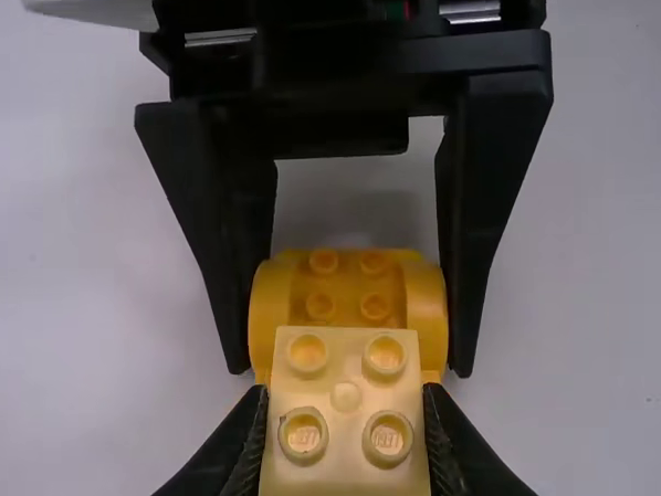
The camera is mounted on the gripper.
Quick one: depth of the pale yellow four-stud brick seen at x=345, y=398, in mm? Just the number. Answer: 91
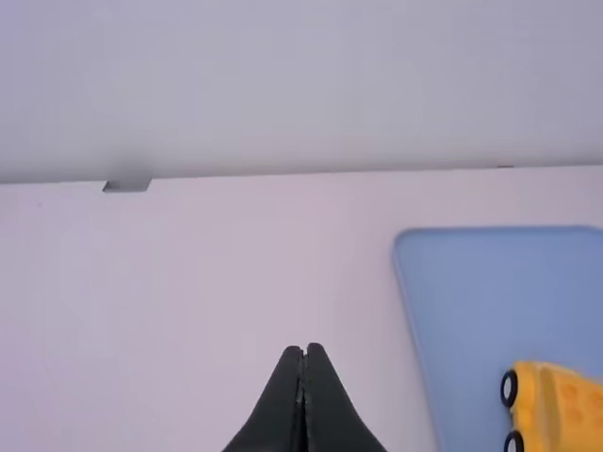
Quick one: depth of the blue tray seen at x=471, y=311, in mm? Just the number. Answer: 373
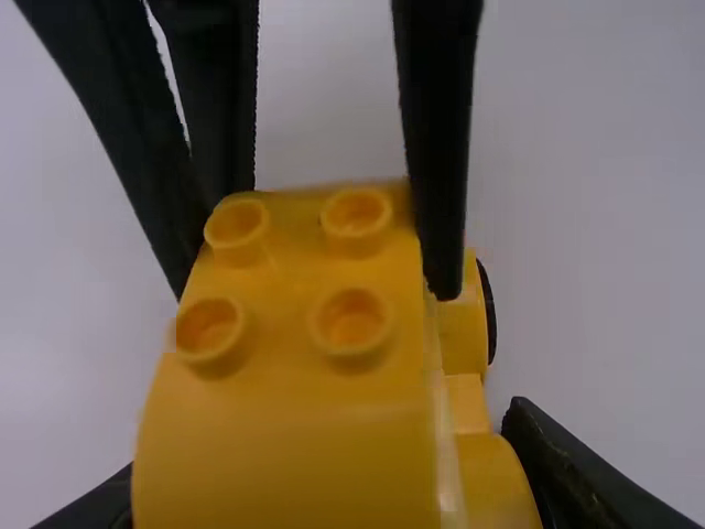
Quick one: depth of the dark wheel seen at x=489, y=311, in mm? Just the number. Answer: 97
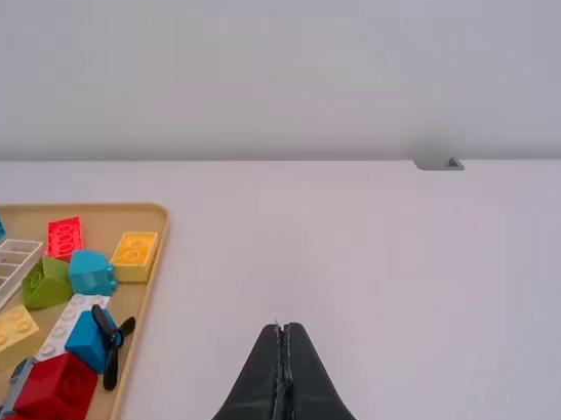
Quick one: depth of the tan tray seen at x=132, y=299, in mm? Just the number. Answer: 343
